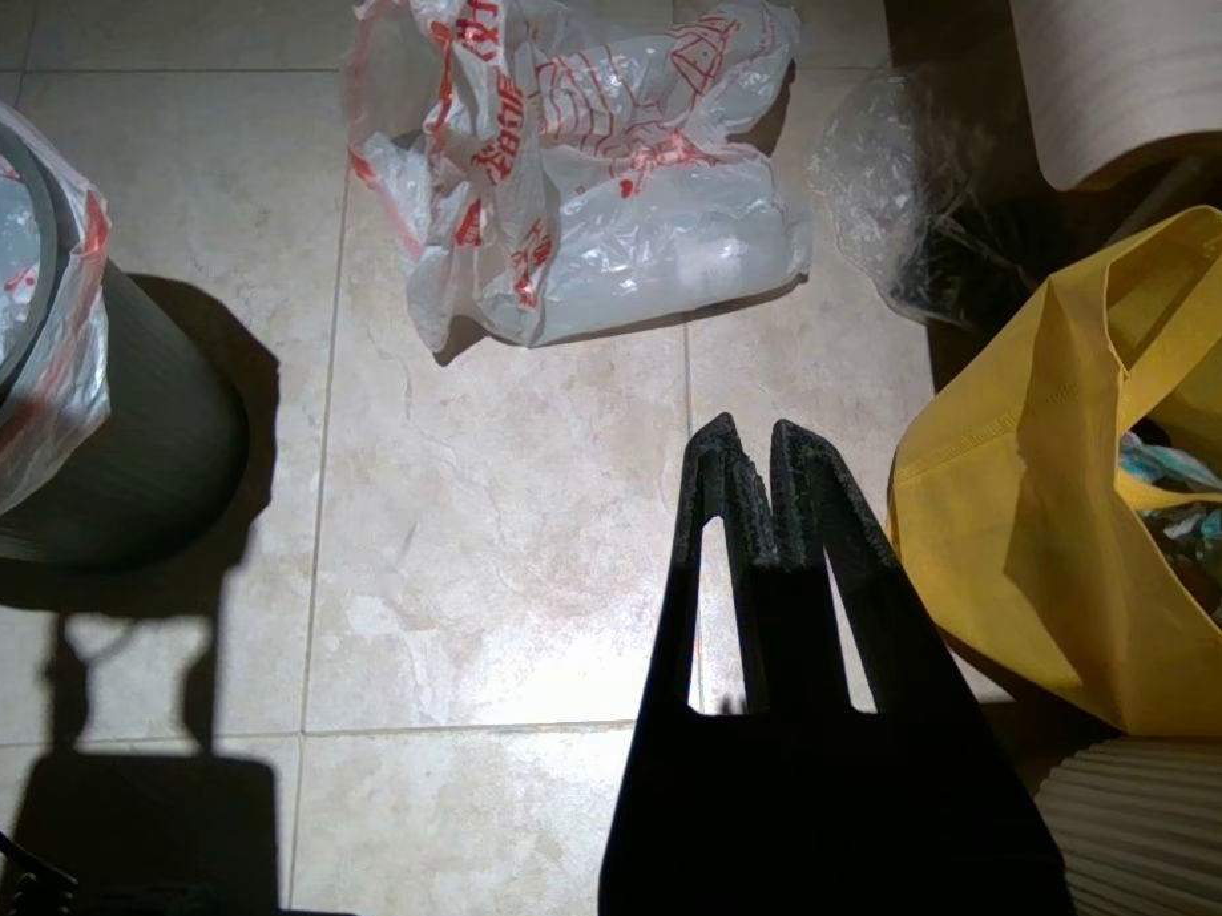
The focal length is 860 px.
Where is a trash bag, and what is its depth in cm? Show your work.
Location: (585, 210)
Endpoints: (360, 177), (761, 155)
Span in the image = sqrt((761 - 360)**2 + (177 - 155)**2) = 402 px
True span ~ 34.2 cm
Distance from the camera = focal length * true span / span in the image = 860 * 34.2 / 402 = 73.2 cm
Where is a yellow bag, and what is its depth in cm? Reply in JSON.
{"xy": [1182, 330], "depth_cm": 43.3}
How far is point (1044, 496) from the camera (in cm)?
53.8
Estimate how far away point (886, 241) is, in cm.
76.7
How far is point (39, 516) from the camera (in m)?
0.52
